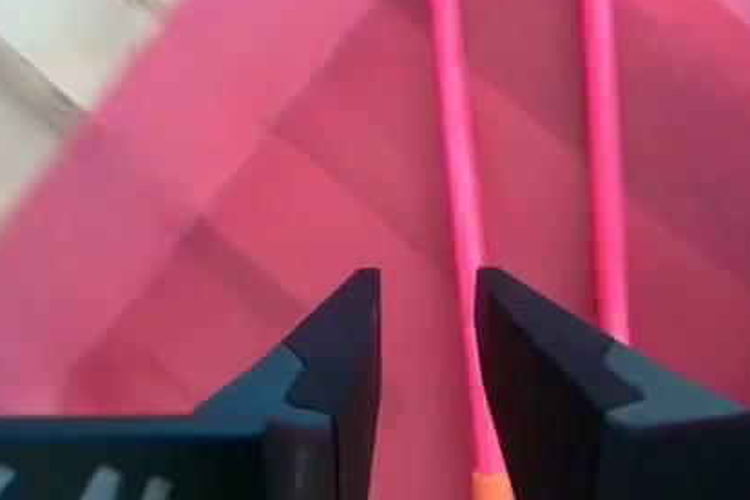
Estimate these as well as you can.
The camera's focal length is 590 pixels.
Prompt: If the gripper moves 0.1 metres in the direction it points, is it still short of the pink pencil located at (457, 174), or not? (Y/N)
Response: N

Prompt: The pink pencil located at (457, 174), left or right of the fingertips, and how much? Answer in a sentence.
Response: The lateral offset of the pink pencil located at (457, 174) from the gripper fingertips is 0.012 metres to the right.

